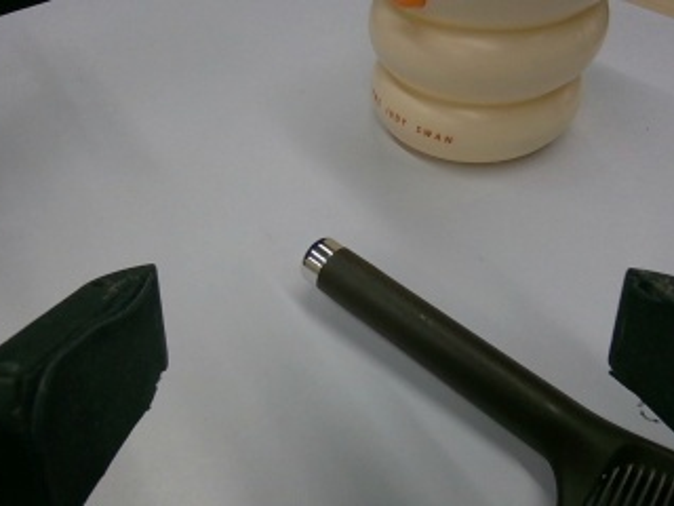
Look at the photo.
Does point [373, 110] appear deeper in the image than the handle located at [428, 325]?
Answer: yes
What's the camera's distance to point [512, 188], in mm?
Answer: It's 207 millimetres away.
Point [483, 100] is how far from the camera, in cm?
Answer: Maybe 18.5 centimetres.
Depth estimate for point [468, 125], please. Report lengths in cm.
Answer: Maybe 19.4 centimetres.
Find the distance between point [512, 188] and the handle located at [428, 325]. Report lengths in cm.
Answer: Close to 9.4 centimetres.
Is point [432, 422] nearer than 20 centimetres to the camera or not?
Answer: yes
